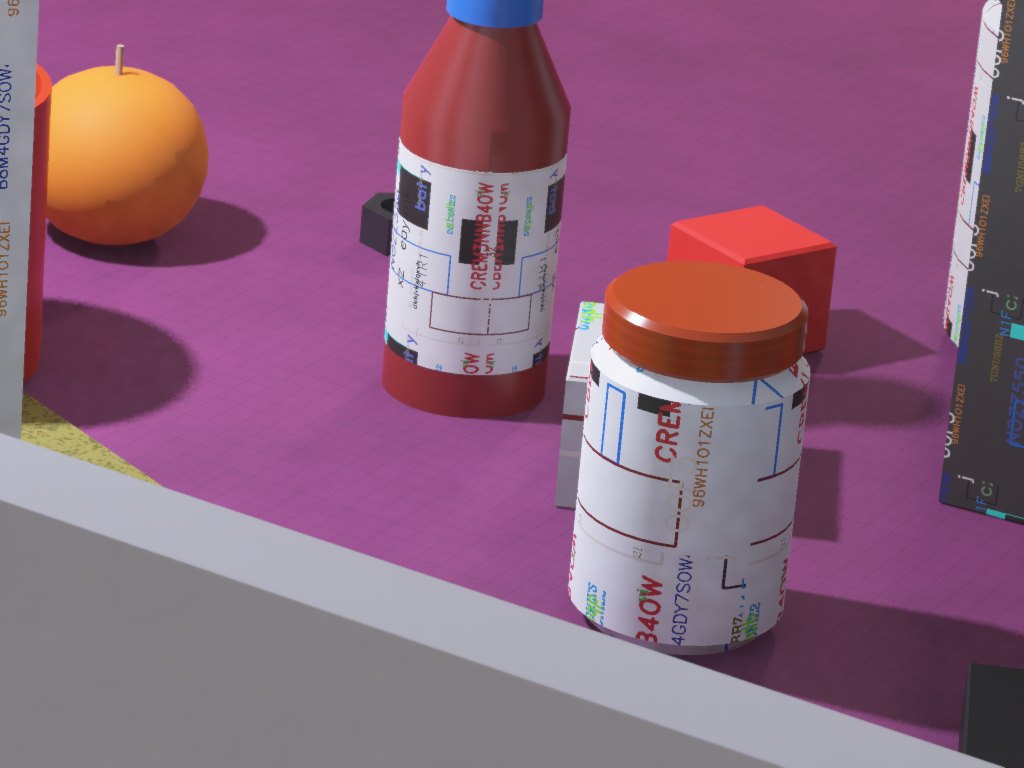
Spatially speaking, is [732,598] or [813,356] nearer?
[732,598]

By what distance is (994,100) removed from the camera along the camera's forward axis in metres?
1.36

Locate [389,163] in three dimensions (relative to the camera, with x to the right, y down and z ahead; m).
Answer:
(-0.044, -0.080, 1.655)

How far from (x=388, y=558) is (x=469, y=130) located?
146 mm

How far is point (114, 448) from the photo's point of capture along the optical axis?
1.41 m

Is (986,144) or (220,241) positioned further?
(220,241)

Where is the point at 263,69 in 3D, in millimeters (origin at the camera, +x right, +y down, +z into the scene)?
(-94, -119, 1738)

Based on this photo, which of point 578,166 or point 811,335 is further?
point 578,166

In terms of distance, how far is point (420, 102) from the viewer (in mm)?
1420

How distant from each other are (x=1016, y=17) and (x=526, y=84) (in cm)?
15.8

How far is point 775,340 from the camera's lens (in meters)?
1.27

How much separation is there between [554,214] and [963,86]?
0.39 metres

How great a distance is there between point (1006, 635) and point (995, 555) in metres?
0.06

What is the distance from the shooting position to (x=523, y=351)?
4.746 ft

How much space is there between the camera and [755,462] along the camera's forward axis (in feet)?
4.20

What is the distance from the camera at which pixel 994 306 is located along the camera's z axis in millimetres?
1387

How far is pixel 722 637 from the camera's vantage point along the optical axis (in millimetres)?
1299
